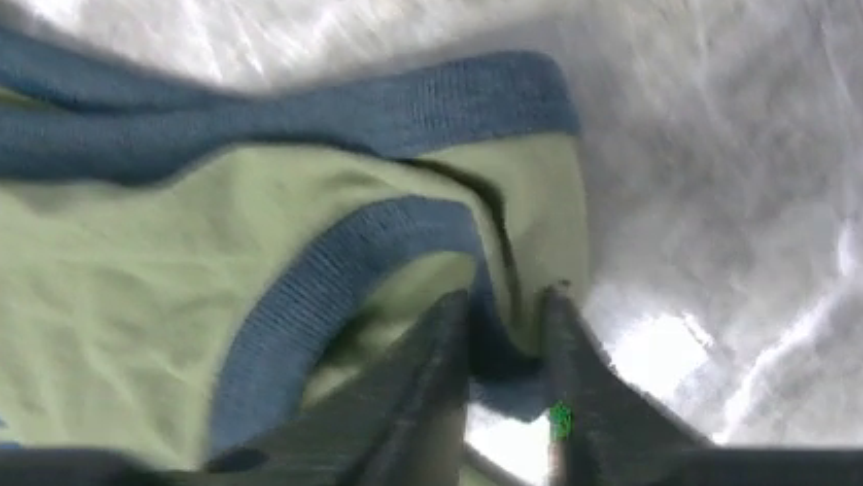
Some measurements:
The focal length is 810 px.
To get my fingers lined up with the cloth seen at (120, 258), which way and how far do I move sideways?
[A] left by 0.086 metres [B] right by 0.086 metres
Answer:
A
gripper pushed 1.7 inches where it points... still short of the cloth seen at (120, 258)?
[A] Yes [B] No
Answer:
B
